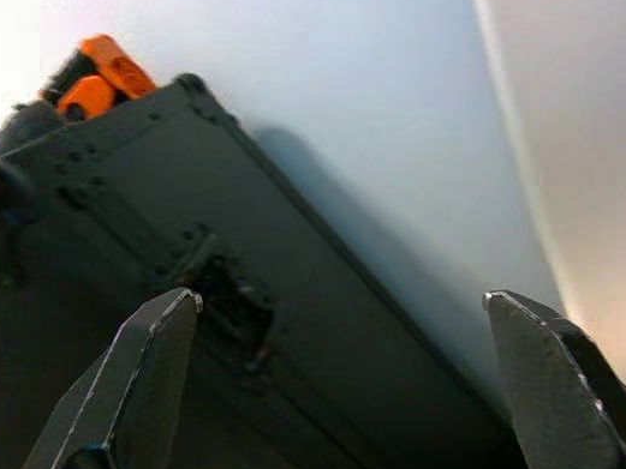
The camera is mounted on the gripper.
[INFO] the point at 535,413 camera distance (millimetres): 89
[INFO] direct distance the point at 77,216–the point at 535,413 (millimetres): 293
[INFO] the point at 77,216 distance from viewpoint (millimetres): 308
